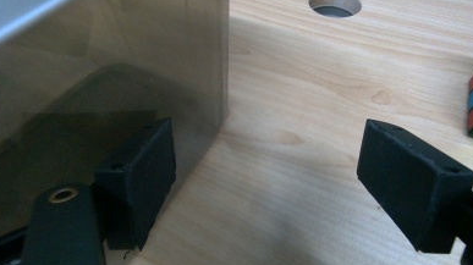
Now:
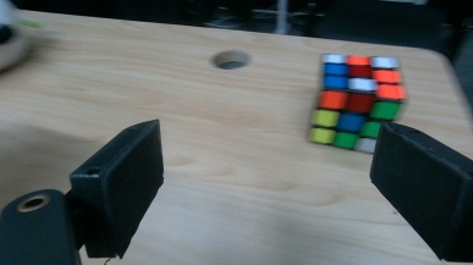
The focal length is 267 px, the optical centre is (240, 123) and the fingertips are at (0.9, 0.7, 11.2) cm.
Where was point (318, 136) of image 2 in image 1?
out of view
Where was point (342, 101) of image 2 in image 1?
out of view
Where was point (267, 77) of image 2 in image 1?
[388, 33]
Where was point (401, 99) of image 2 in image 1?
out of view
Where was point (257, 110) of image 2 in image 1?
[381, 79]
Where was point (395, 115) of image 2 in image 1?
out of view
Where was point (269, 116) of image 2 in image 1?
[400, 90]
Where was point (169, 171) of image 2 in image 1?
[273, 151]
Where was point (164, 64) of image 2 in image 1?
[247, 1]
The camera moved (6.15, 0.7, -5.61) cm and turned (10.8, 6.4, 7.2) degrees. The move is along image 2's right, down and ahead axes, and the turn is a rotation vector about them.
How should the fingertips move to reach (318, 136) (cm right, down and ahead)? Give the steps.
In image 1: out of view, so can't triangulate
Estimated depth ≈ 21.8 cm
Right of the camera = (x − centre x) × depth / focal length = (318 − 240) × 21.8 / 267 = 6.4 cm
Down from the camera = (y − centre y) × depth / focal length = (136 − 123) × 21.8 / 267 = 1.1 cm
From the fingertips = (right, down, depth) − fingertips = (6.4, 1.1, 21.8) − (0.9, 0.7, 11.2) = (5.5, 0.4, 10.6) cm
Between the fingers? no
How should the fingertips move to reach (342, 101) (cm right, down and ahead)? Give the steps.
In image 1: out of view, so can't triangulate
Estimated depth ≈ 18.9 cm
Right of the camera = (x − centre x) × depth / focal length = (342 − 240) × 18.9 / 267 = 7.2 cm
Down from the camera = (y − centre y) × depth / focal length = (101 − 123) × 18.9 / 267 = -1.6 cm
From the fingertips = (right, down, depth) − fingertips = (7.2, -1.6, 18.9) − (0.9, 0.7, 11.2) = (6.3, -2.3, 7.7) cm
Between the fingers? no
